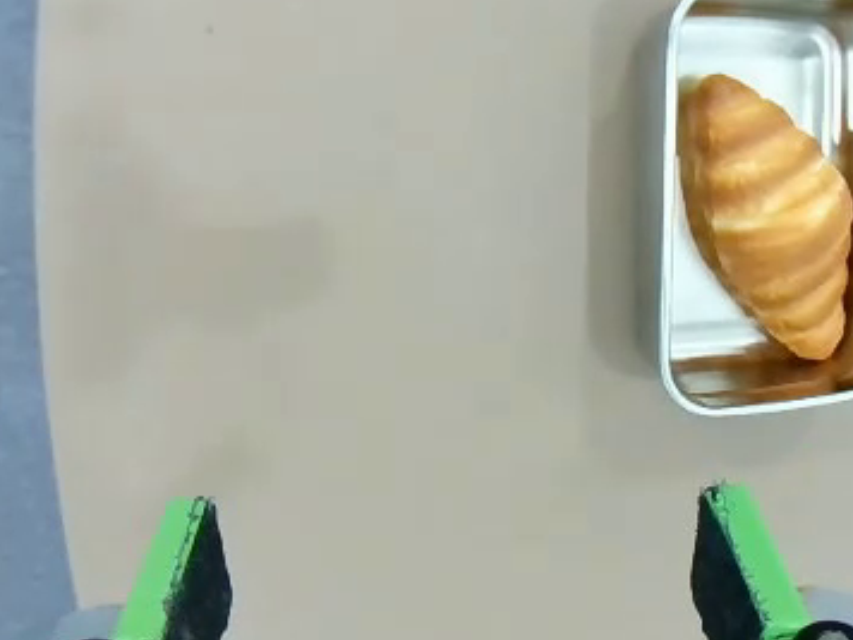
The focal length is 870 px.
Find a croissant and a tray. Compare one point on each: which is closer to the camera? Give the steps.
Croissant: at (767, 204), depth ~ 36.6 cm
Tray: at (832, 51), depth ~ 40.3 cm
Comparison: 36.6 < 40.3
Closer: croissant
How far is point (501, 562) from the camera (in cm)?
42.5
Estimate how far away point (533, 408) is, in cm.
41.2
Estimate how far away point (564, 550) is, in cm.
43.2
